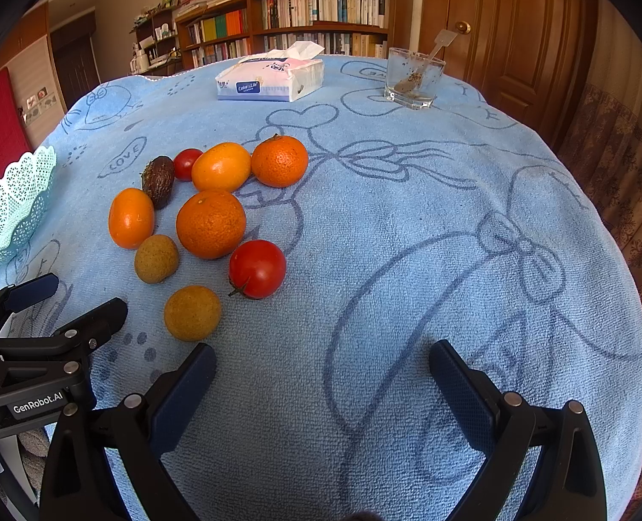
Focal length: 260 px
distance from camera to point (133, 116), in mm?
About 324 millimetres.
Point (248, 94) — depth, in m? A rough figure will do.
About 0.28 metres.
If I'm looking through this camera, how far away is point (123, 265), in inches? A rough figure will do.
About 5 inches.
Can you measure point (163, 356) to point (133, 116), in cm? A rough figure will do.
About 45 centimetres.
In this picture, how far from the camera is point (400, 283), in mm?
About 127 millimetres.
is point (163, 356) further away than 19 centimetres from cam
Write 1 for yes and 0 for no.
0
